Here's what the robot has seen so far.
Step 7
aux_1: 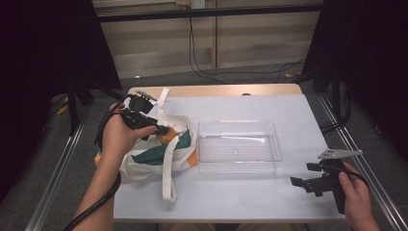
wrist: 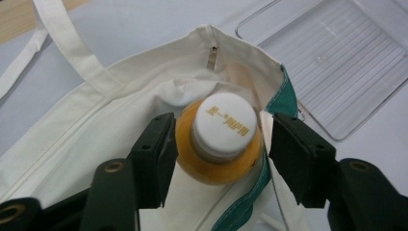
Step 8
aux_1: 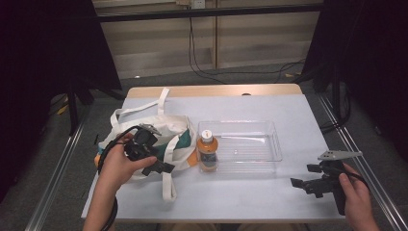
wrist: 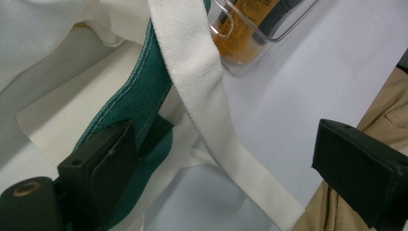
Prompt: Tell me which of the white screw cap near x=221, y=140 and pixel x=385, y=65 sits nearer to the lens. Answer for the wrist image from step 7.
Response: Looking at the white screw cap near x=221, y=140 and pixel x=385, y=65, what sits nearer the lens is the white screw cap near x=221, y=140.

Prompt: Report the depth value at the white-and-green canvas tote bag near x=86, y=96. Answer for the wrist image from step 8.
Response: The distance from the camera to the white-and-green canvas tote bag near x=86, y=96 is 19.1 centimeters.

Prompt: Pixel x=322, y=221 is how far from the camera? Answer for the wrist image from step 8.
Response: The distance from the camera to pixel x=322, y=221 is 27.4 centimeters.

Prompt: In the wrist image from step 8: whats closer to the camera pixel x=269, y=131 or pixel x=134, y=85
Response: Of pixel x=134, y=85 and pixel x=269, y=131, the one nearer the lens is pixel x=134, y=85.

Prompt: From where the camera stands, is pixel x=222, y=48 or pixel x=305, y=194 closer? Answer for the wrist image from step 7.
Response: Looking at pixel x=222, y=48 and pixel x=305, y=194, what sits nearer the lens is pixel x=305, y=194.

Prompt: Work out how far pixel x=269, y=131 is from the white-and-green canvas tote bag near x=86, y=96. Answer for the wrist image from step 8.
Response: Measured point to point, pixel x=269, y=131 and the white-and-green canvas tote bag near x=86, y=96 are 18.5 centimeters apart.

